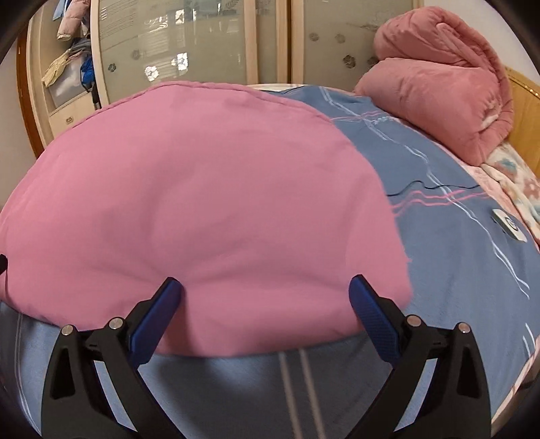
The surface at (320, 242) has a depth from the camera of 124 mm.
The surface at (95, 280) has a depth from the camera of 99 mm.
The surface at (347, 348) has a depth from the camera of 106 mm.
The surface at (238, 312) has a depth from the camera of 105 mm.
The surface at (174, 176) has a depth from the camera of 128 mm.
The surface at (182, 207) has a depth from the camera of 122 mm.
